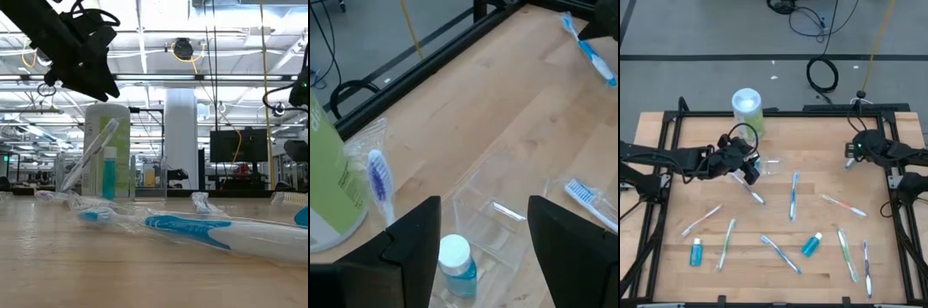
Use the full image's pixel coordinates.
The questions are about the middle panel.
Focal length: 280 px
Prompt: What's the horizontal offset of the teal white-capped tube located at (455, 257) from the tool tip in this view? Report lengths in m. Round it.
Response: 0.01 m left

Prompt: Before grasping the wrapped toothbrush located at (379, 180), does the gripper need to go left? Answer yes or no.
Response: Yes

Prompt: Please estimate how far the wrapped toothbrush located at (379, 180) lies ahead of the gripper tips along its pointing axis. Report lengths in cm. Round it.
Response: 5 cm

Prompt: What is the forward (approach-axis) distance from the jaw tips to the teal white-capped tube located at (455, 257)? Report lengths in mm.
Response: 54 mm

